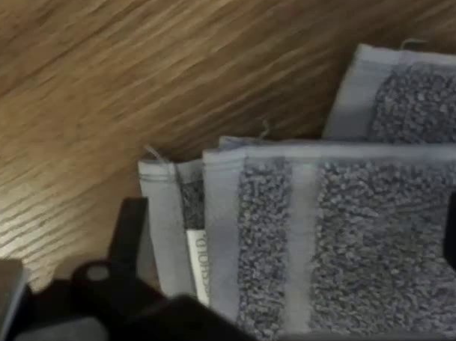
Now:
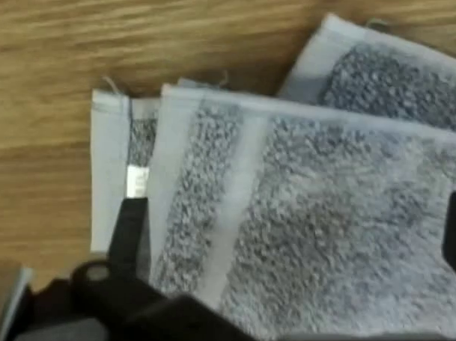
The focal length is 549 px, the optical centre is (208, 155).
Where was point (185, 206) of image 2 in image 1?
moved
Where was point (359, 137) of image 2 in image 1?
moved
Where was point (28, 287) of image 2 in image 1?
on the gripper
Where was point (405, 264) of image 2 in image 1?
out of view
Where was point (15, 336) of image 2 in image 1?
on the gripper
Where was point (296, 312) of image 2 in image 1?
out of view
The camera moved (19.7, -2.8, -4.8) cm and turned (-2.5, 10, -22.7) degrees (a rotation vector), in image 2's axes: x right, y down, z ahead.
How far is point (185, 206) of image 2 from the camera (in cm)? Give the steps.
In image 1: it moved, so can't triangulate
Depth ≈ 21.6 cm
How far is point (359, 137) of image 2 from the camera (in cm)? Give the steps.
In image 1: it moved, so can't triangulate
Depth ≈ 19.9 cm
